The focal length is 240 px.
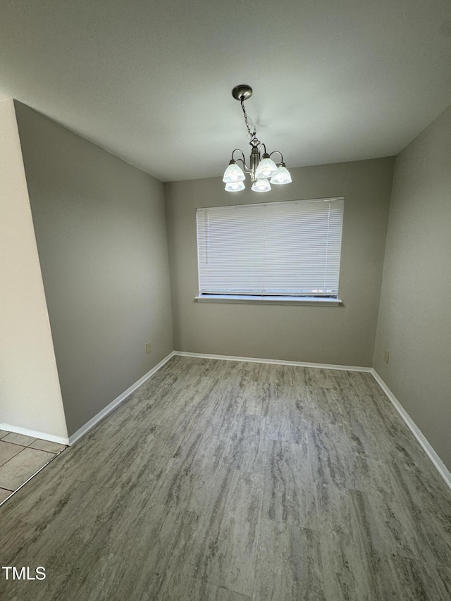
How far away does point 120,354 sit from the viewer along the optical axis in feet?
7.89

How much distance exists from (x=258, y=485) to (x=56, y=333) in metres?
1.75

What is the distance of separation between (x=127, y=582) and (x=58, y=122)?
108 inches

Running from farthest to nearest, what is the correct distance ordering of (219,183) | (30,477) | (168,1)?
(219,183), (30,477), (168,1)

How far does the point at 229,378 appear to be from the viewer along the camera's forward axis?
112 inches

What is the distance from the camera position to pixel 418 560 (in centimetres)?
113

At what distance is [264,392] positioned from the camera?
2.55 meters

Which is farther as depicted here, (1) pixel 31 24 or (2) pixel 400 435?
(2) pixel 400 435

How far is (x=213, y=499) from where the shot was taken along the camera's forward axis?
1.44m

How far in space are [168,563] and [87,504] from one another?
2.03 ft

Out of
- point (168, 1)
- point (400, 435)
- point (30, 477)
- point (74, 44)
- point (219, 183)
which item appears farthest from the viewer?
point (219, 183)

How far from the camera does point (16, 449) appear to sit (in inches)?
72.2

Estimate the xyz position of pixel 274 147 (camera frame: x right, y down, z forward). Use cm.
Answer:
(46, -143, 221)

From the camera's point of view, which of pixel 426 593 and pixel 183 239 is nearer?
pixel 426 593

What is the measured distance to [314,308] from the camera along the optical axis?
9.59 ft

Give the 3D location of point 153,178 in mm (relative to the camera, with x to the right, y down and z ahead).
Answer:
(-885, -1494, 2896)

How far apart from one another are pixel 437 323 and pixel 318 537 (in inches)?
61.8

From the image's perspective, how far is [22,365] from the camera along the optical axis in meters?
1.85

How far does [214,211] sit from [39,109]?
1.84 metres

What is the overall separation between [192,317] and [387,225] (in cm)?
260

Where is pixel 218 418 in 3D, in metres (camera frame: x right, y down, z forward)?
(-0.07, 1.08, 2.17)

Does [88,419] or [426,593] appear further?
[88,419]

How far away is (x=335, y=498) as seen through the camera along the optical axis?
1430 millimetres
